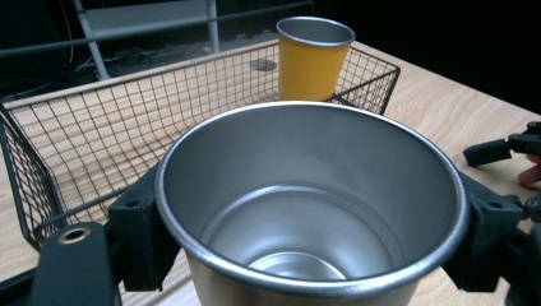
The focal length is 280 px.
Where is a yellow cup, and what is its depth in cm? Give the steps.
Location: (313, 58)
Edges: (280, 58), (345, 58)
Apparent size = 345 − 280 = 65 px
Real size ≈ 6.8 cm
Depth = focal length × real size ÷ apparent size = 280 × 6.8 ÷ 65 = 29.3 cm
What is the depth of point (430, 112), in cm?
40.4
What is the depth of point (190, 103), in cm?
37.4
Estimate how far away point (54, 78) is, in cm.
139.0
